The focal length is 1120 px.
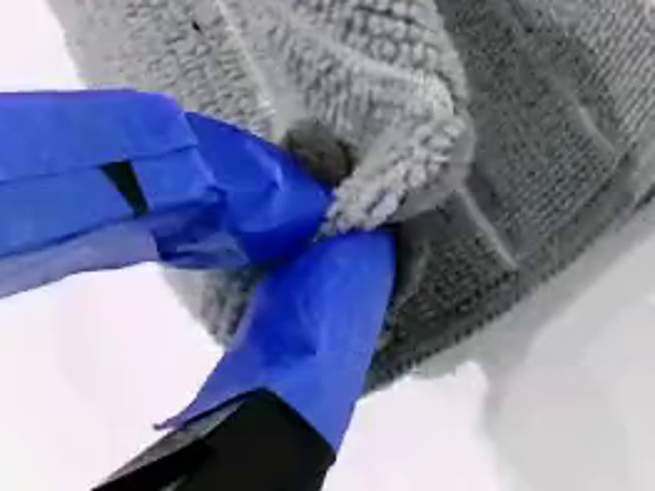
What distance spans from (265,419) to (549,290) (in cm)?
8.8

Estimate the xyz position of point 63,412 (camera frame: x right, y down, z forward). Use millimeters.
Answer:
(-62, 39, 284)

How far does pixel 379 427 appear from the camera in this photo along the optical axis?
0.219m

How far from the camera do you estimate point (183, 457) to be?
104 mm

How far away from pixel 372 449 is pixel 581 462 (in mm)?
47

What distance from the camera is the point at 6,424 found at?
30.1cm

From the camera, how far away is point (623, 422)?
18.2cm

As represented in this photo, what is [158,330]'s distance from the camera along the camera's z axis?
0.256 m

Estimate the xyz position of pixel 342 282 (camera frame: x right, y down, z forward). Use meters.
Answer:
(0.002, 0.004, 0.132)

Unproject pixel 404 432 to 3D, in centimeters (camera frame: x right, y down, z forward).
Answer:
(1.5, 3.5, 21.5)

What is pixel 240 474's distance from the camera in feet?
0.344

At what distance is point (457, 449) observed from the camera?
8.16 inches

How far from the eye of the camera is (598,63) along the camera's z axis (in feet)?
0.491

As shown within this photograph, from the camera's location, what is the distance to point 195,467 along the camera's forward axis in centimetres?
10.4
